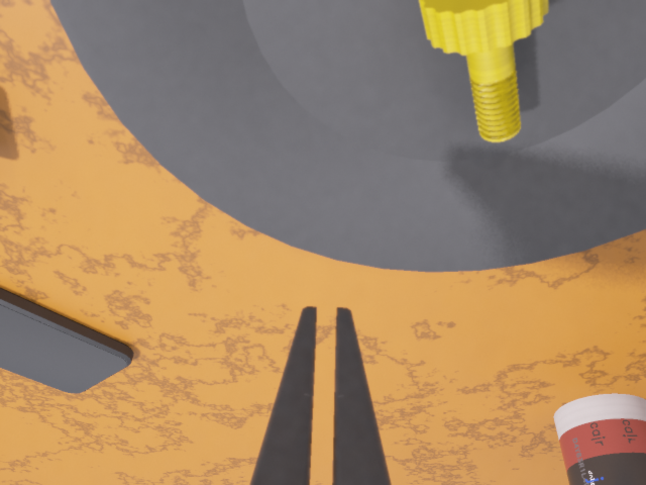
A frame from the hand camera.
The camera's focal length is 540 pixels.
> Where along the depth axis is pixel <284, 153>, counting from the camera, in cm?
18.0 cm
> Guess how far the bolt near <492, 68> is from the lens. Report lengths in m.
0.137 m
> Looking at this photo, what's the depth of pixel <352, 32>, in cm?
15.3 cm
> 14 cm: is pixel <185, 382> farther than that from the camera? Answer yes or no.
Yes
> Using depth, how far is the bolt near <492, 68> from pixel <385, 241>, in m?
0.083 m
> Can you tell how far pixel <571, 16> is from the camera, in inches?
5.8 in
